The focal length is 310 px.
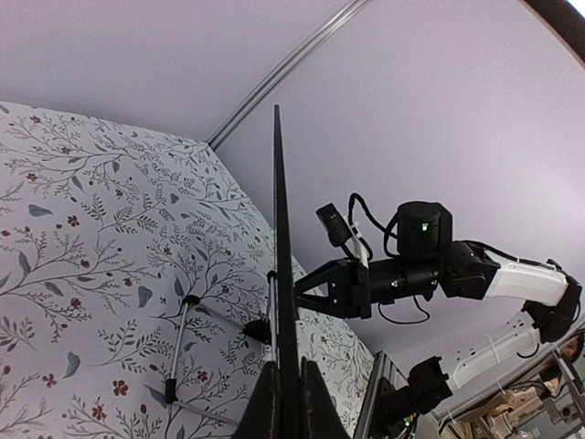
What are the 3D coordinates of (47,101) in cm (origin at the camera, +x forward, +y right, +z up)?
(38.2, -39.9, 18.6)

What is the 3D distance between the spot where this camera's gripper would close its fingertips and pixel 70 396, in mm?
227

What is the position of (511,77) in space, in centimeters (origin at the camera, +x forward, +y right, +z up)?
(57.6, 54.0, 33.6)

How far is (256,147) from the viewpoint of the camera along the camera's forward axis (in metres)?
0.825

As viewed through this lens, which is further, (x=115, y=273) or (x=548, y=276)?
(x=548, y=276)

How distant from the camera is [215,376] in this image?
325 millimetres

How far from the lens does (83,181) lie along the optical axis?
1.192 feet

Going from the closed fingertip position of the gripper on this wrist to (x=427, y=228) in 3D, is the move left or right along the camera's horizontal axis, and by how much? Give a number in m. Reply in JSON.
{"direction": "right", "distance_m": 0.165}

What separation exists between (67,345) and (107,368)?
0.143ft

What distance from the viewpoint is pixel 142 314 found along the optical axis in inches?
12.24

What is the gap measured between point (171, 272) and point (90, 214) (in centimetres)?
13.2

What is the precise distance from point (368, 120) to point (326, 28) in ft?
0.922

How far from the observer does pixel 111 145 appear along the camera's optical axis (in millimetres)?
465

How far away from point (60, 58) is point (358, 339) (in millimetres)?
814

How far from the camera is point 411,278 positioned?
0.376 m

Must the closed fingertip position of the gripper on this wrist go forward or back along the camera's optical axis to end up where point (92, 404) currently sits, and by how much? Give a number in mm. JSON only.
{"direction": "forward", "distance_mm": 102}

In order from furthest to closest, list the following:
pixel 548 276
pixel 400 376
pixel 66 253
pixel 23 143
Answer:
1. pixel 400 376
2. pixel 548 276
3. pixel 23 143
4. pixel 66 253

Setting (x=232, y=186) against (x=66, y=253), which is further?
(x=232, y=186)

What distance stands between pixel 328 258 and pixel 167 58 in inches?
22.81

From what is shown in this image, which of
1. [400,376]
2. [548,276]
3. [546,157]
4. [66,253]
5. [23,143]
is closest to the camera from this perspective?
[66,253]

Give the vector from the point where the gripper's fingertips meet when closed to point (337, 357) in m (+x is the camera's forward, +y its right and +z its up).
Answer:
(0.470, 0.094, -0.226)

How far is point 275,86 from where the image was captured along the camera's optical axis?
0.797 m

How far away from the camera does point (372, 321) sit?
0.742 metres

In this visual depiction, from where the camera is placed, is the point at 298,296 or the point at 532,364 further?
the point at 532,364

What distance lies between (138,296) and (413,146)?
64.0 centimetres

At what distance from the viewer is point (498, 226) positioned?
2.017 feet

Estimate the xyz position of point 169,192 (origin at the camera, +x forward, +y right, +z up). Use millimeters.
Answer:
(519, -211, 40)
